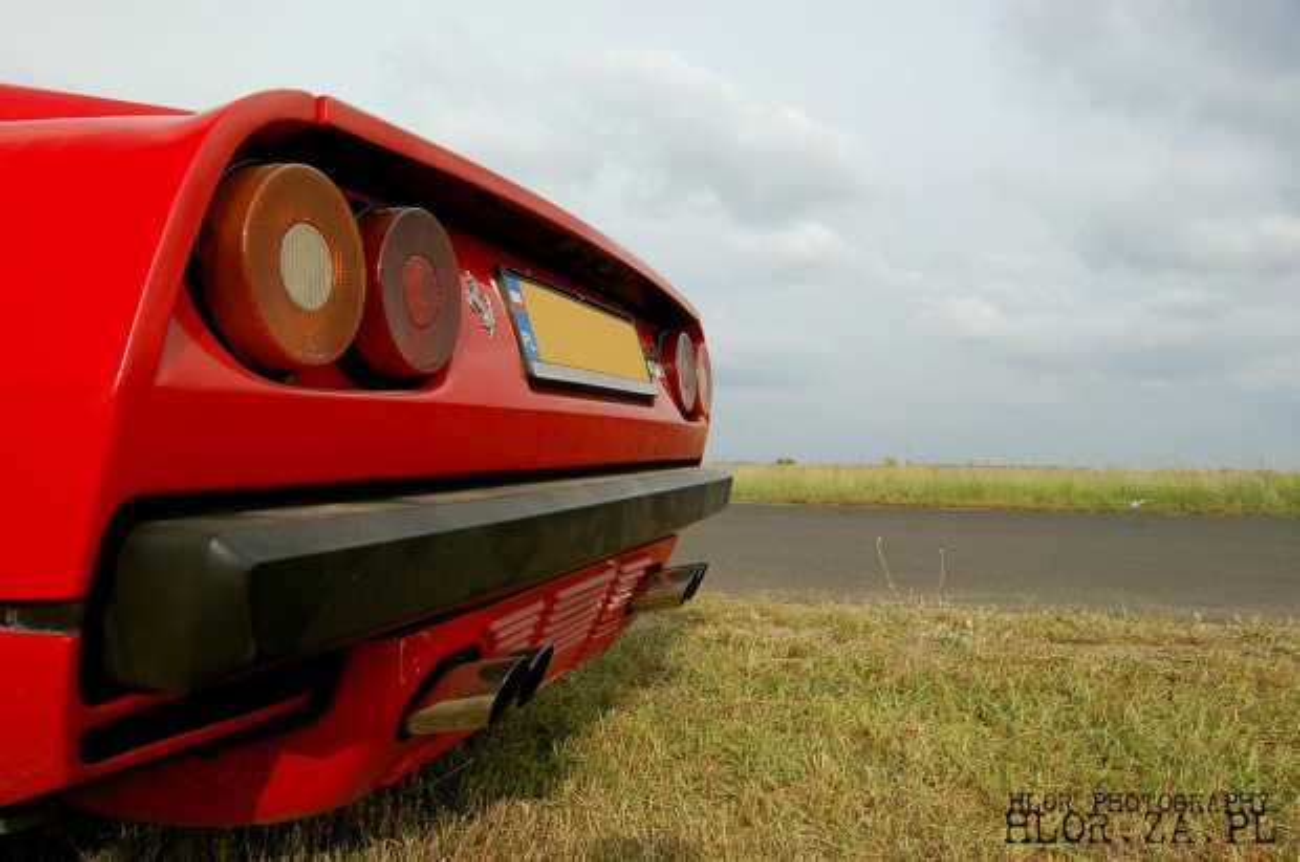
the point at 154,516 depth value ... 111.5 centimeters.
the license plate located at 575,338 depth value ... 181.7 centimeters.
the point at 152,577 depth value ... 108.6 centimeters.
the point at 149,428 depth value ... 107.8 centimeters.
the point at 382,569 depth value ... 122.4 centimeters.
